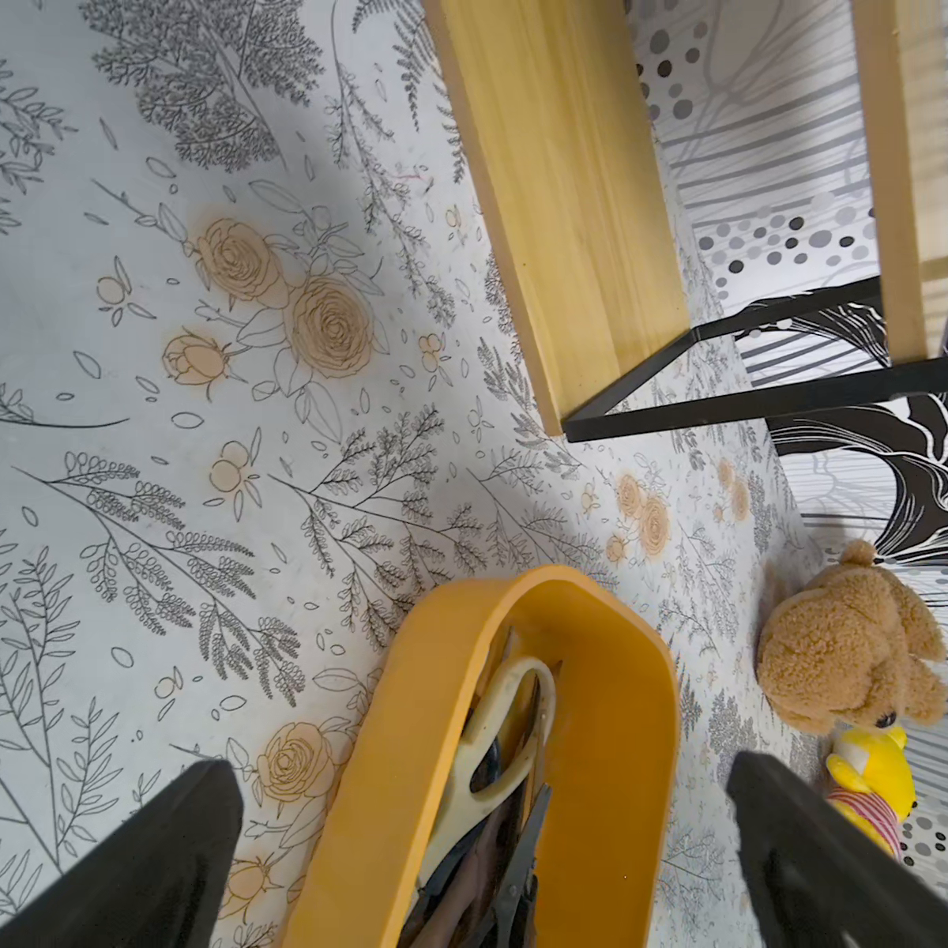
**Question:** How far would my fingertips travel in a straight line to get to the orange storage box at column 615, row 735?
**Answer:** Approximately 0.226 meters

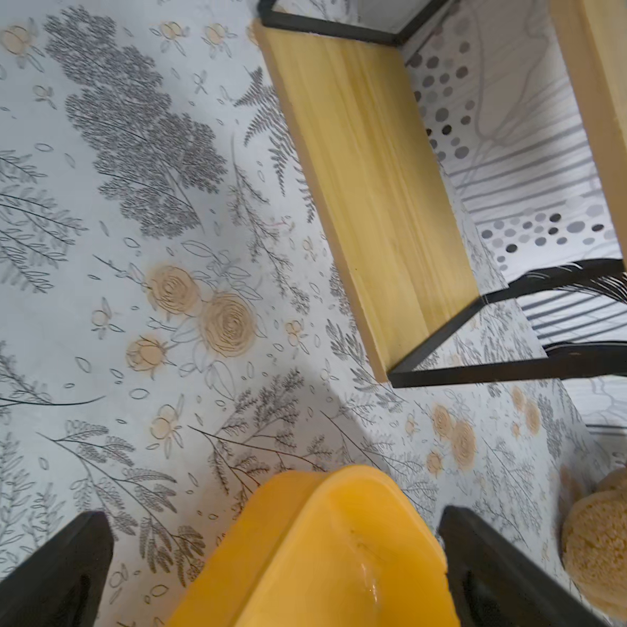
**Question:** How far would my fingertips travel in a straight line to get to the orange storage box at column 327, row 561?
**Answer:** Approximately 0.179 meters

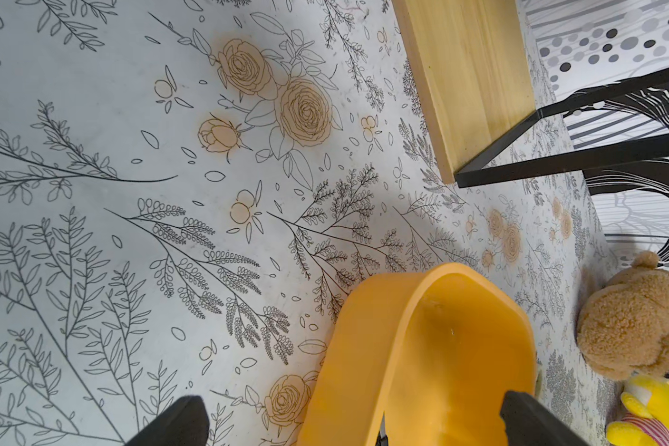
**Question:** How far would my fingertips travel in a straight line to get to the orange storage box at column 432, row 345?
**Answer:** Approximately 0.187 meters

